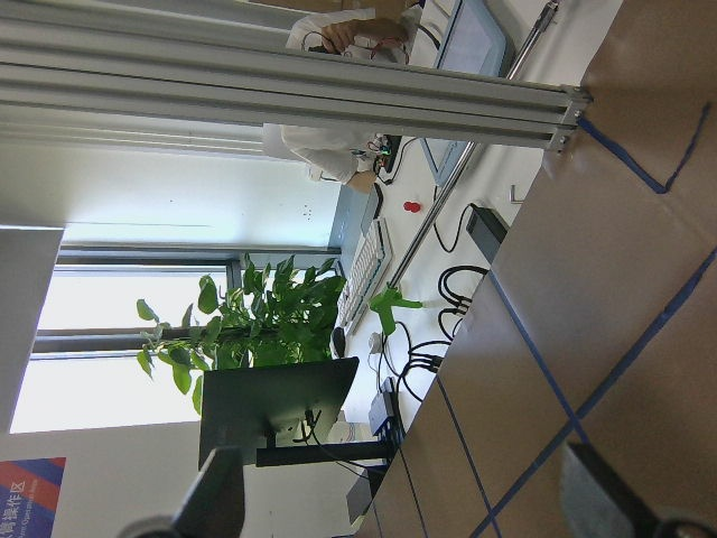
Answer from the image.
What depth does the camera see pixel (441,201) at? Reply in plain English.

Roughly 89.8 cm from the viewpoint.

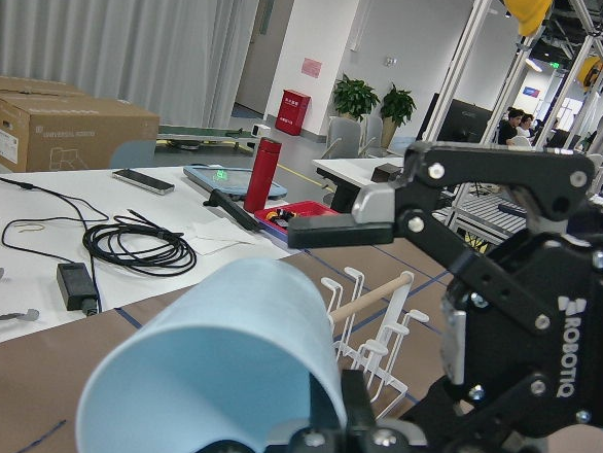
What depth does the camera see pixel (20,24) at? Reply in plain English.

Roughly 308.4 cm from the viewpoint.

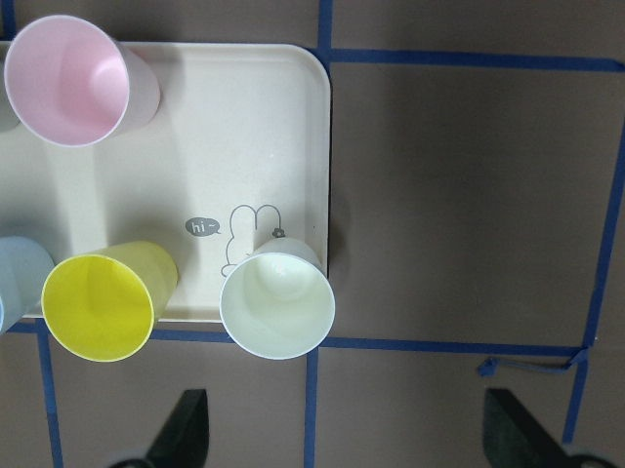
What depth does the camera see pixel (379,36) at? Reply in plain English.

Roughly 33.9 cm from the viewpoint.

